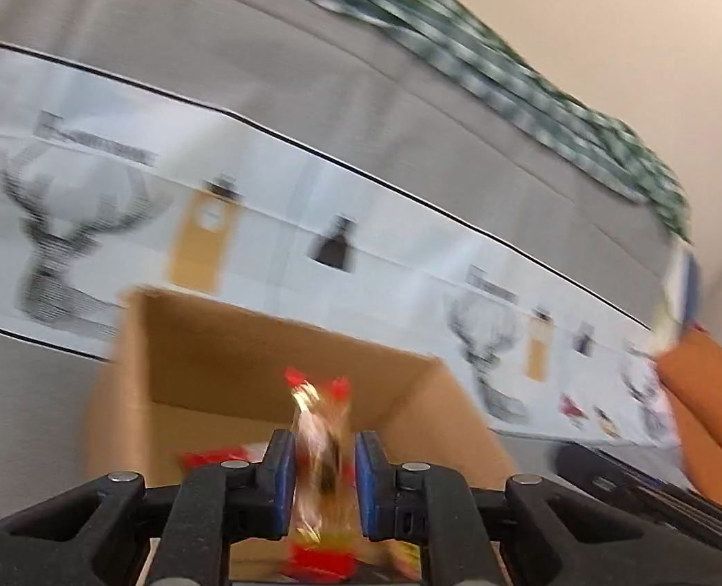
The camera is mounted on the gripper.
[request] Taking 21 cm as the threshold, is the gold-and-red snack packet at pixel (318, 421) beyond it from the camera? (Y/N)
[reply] N.
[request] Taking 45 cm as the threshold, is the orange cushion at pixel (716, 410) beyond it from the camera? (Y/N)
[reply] Y.
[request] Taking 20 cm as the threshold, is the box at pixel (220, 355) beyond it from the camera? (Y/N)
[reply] Y.
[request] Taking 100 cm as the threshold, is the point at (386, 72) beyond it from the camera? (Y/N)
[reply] N.
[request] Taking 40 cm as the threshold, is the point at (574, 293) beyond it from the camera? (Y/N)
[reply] Y.
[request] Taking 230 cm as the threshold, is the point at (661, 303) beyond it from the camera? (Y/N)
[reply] N.
